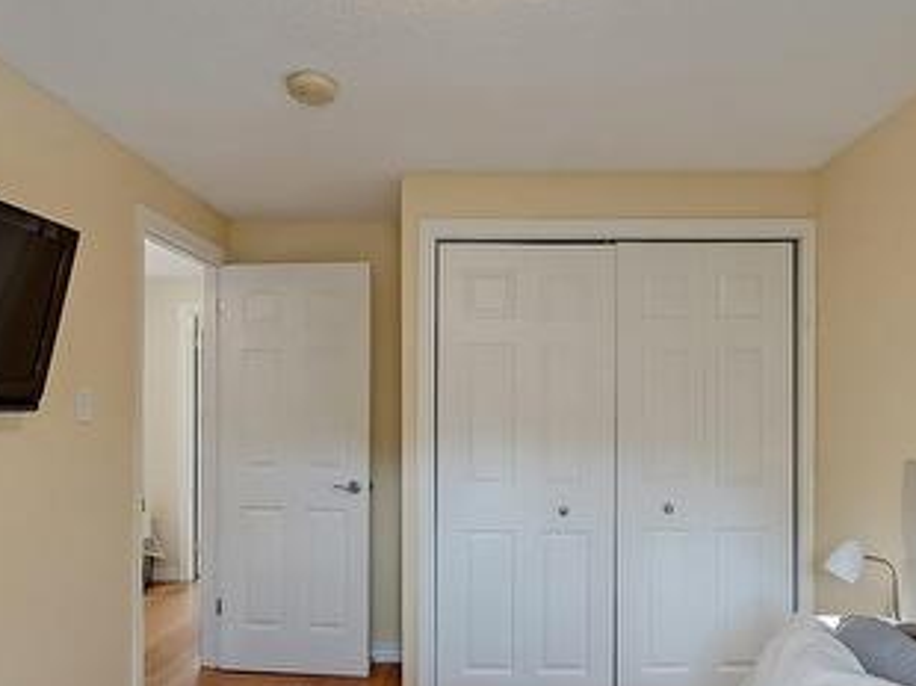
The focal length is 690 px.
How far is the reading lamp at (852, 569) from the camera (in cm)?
209.6
